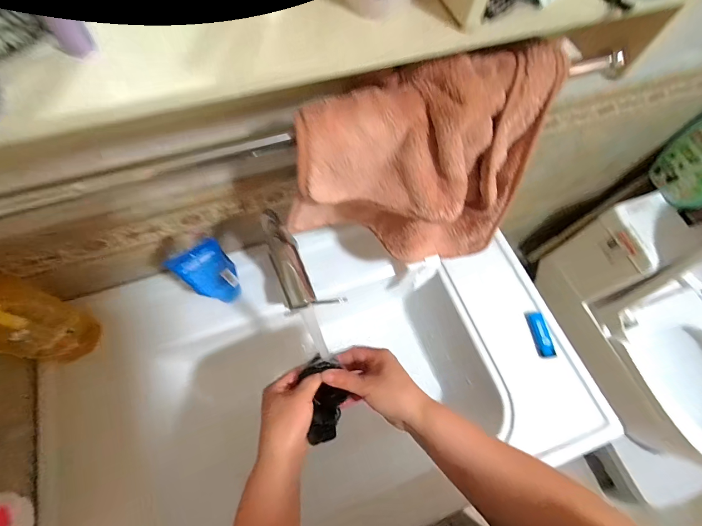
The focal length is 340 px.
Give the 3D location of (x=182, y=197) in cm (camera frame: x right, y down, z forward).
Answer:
(-21.3, -8.3, 42.9)

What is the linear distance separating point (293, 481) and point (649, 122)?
1007 mm

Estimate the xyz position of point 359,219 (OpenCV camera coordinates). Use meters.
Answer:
(0.012, -0.063, 0.492)

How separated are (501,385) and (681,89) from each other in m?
0.72

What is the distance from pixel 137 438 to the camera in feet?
1.75

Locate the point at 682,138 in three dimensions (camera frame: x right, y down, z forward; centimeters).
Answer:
(86.8, -32.6, 89.1)

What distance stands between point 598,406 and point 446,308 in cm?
26.9

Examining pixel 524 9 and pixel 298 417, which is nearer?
pixel 524 9

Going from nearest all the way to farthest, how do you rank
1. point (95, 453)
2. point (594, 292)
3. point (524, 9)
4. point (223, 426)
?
point (524, 9) < point (95, 453) < point (223, 426) < point (594, 292)

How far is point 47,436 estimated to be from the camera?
1.562 feet

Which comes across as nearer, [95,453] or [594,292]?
[95,453]

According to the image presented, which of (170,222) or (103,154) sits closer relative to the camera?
(103,154)

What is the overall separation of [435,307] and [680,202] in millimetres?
813

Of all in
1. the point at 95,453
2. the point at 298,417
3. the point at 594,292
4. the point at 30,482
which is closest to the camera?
the point at 298,417

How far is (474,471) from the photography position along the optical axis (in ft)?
1.10

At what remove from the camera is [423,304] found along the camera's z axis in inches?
26.41

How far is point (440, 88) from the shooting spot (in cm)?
29.0

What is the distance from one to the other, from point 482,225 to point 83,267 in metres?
0.56

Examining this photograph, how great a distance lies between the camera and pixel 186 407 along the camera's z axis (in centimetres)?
57.3

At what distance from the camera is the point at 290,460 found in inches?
13.98

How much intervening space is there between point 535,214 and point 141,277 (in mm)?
1085

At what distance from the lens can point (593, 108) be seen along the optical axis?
0.62 meters

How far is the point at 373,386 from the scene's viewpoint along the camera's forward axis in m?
0.39
